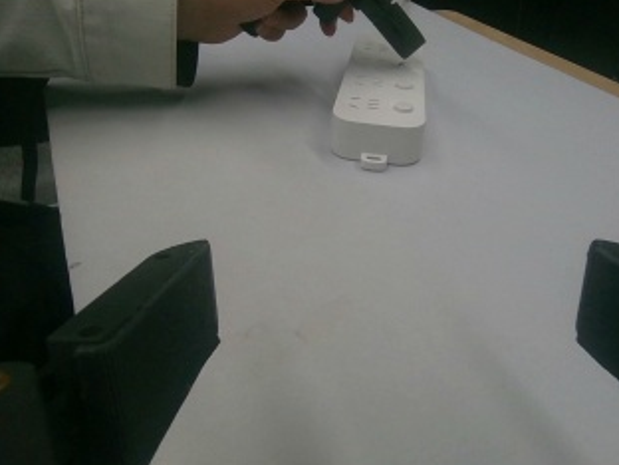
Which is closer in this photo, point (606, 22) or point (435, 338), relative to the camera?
point (435, 338)

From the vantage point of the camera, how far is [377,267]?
0.231 meters

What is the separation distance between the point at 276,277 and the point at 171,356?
0.486 ft

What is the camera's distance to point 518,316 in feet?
0.676

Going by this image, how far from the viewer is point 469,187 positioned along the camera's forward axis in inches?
11.35

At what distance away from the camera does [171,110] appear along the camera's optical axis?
1.176ft

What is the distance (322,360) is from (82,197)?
179mm

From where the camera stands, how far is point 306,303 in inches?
8.37

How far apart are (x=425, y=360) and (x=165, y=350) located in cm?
14.1

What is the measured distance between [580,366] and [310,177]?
0.190 metres

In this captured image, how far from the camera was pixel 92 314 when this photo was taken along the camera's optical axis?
0.224 feet

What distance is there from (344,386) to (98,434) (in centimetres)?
13.0

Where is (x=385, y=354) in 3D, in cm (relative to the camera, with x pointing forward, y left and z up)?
(19.0, -3.4, -5.5)

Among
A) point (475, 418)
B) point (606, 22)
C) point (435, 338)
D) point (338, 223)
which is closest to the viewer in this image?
point (475, 418)

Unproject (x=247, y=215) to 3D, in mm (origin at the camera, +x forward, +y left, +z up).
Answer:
(261, 36, 10)

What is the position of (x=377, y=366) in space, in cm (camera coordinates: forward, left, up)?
(18.6, -3.0, -5.8)

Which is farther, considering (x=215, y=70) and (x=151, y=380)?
(x=215, y=70)

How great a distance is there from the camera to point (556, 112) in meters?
0.387

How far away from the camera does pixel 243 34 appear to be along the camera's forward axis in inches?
19.81

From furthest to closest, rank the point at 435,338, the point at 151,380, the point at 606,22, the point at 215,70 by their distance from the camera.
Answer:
1. the point at 606,22
2. the point at 215,70
3. the point at 435,338
4. the point at 151,380

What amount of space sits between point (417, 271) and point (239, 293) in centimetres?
9.4

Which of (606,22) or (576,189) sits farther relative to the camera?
(606,22)

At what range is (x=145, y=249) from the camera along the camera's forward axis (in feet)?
0.780
